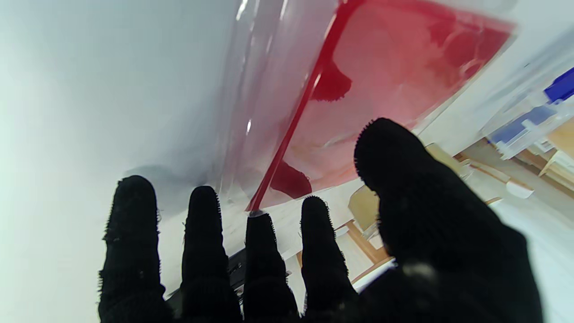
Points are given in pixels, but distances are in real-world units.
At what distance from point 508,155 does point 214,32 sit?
55.6cm

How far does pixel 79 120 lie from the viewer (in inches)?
3.29

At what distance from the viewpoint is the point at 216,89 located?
102mm

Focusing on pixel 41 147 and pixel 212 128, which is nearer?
pixel 41 147

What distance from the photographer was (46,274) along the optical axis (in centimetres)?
14.0

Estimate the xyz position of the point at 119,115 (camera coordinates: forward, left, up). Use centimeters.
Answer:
(9.0, 5.9, 1.9)

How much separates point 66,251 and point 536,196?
0.828 meters

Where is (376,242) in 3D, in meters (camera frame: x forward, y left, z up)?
(0.559, -0.224, -0.176)

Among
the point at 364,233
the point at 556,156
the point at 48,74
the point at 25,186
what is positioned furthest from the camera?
the point at 556,156

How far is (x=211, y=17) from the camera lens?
0.263ft

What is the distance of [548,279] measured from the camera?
456 mm

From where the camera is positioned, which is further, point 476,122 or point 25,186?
point 476,122

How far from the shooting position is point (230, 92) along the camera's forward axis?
0.106 m

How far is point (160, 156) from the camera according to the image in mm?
115

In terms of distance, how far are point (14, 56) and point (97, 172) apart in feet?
0.173

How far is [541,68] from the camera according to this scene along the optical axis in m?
0.323

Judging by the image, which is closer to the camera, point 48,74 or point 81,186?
point 48,74

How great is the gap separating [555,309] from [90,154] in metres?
0.721

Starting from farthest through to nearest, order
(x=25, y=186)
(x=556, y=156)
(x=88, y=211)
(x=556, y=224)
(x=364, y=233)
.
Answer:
(x=556, y=156) > (x=556, y=224) > (x=364, y=233) > (x=88, y=211) > (x=25, y=186)

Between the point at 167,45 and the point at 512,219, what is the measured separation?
0.729 m

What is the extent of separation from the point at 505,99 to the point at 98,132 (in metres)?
0.482

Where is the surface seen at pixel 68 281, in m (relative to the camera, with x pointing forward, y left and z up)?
(0.156, 0.136, -0.075)

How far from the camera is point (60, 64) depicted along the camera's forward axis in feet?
0.227
